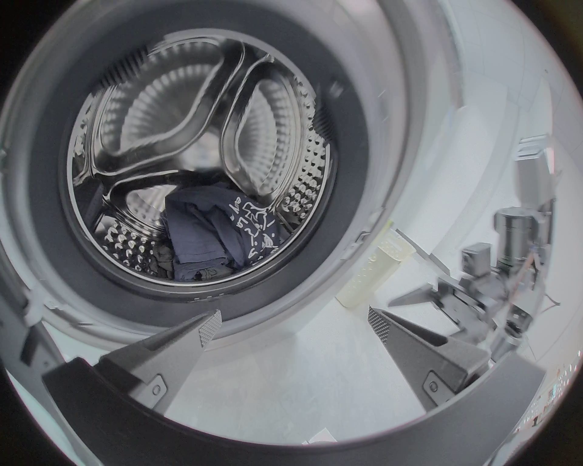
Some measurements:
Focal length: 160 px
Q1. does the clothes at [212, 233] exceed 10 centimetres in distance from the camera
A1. yes

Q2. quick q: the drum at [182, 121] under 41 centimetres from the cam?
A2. yes

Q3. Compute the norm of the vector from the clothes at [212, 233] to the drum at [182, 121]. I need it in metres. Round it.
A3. 0.22 metres

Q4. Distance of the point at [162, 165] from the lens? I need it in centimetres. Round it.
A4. 25 centimetres

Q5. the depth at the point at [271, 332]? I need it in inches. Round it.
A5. 12 inches

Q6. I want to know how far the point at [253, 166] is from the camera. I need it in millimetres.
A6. 365 millimetres

